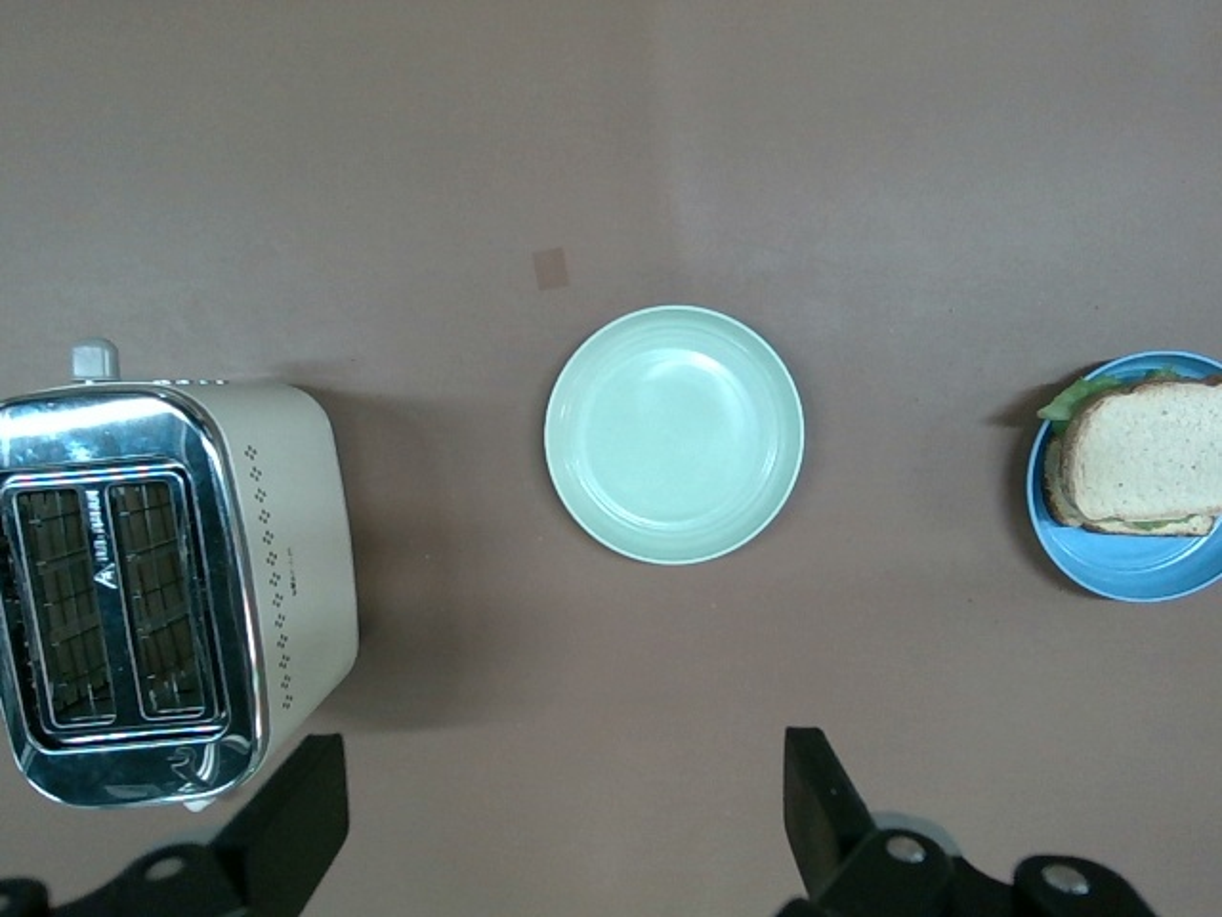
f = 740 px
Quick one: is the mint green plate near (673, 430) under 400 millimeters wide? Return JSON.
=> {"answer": true}
